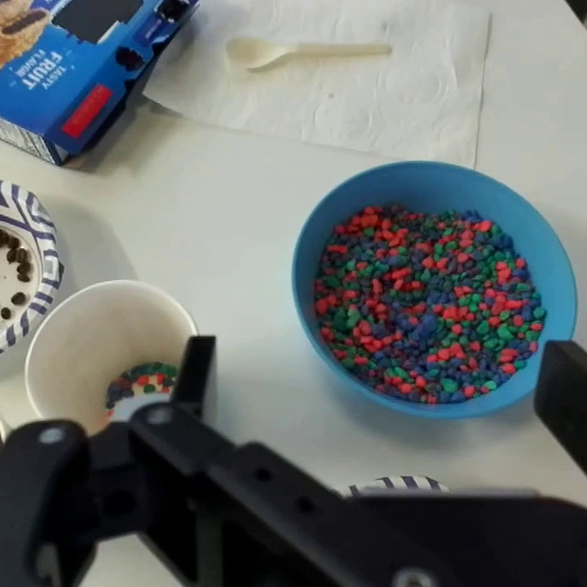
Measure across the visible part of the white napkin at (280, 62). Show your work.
Actual size ≈ 27.2 cm
Opposite edges: (168, 49), (481, 86)
Apparent size = √((481 - 168)² + (86 - 49)²) = 315 px
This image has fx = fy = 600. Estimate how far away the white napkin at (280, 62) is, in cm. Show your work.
Depth = focal length · actual size / apparent size = 600 · 27.2 / 315 = 51.8 cm
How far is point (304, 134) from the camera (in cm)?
49.3
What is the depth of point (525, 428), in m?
0.398
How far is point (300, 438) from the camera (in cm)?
39.6
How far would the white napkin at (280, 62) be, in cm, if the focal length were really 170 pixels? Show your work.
Depth = focal length · actual size / apparent size = 170 · 27.2 / 315 = 14.7 cm
